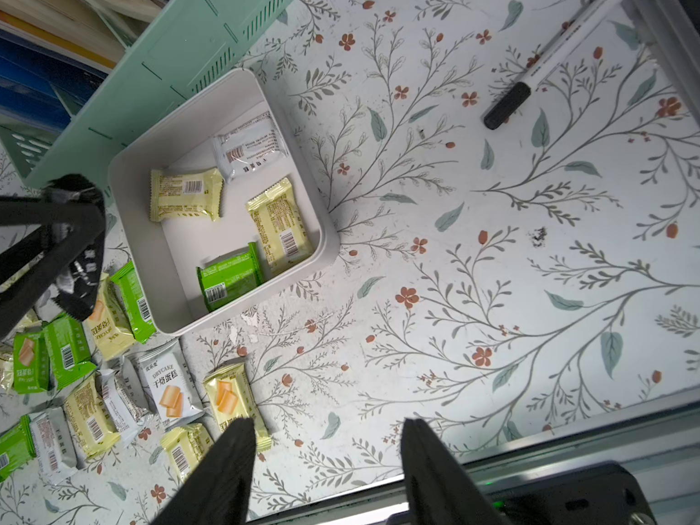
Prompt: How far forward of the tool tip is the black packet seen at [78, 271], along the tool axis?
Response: Around 102 mm.

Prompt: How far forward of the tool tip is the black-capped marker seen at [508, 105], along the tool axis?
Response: Around 230 mm.

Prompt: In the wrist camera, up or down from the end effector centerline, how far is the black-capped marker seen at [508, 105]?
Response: Up by 81 mm.

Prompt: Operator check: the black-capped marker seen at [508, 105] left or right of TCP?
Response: Right.

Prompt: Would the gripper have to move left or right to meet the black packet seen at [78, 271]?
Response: Left.

